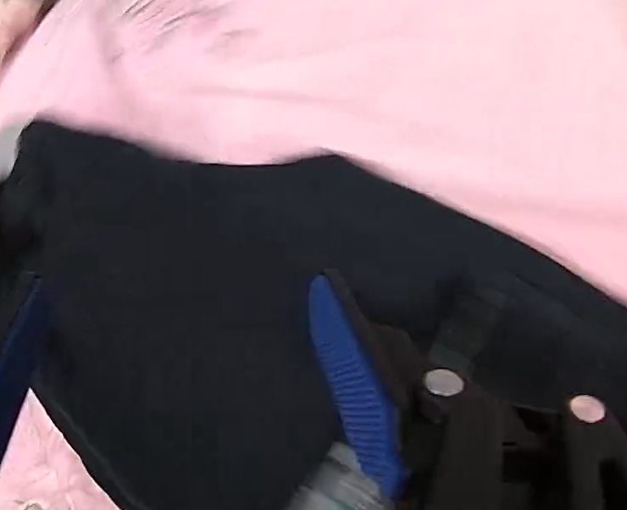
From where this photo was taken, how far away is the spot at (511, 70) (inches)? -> The spot at (511, 70) sits about 9.1 inches away.
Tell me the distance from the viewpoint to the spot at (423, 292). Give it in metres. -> It's roughly 0.191 metres from the lens.
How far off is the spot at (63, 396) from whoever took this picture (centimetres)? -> It's roughly 22.6 centimetres from the lens.
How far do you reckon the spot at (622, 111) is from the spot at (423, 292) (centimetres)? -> Roughly 12.4 centimetres.
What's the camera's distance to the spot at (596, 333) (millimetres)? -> I'd estimate 165 millimetres.
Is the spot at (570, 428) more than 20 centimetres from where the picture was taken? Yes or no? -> no
